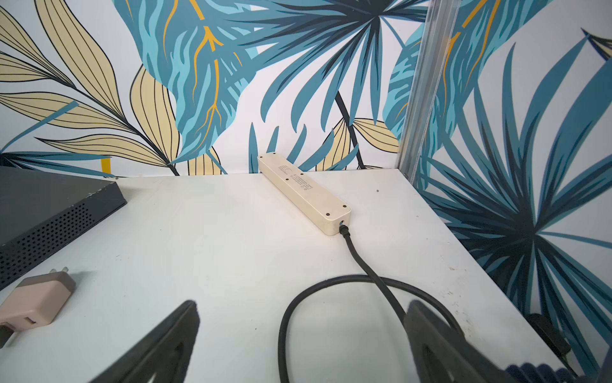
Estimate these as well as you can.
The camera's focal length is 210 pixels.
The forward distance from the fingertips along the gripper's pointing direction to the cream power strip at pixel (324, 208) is 21.1 cm.
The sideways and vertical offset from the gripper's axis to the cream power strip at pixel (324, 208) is 3.2 cm right and 7.9 cm down.
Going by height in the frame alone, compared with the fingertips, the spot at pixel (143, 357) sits lower.
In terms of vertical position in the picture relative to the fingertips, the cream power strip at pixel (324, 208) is further up.
